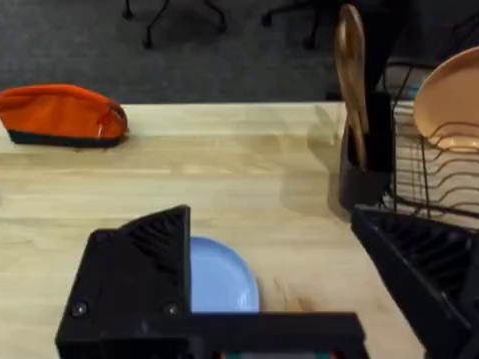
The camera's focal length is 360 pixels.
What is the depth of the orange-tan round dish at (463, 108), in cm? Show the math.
Actual span ≈ 15.8 cm
Edge pixels: (463, 52), (463, 150)
Apparent span = 150 - 52 = 98 px
Distance = focal length * actual span / apparent span = 360 * 15.8 / 98 = 58.0 cm
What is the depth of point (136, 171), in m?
0.618
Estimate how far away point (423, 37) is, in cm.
235.9
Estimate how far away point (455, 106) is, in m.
0.580
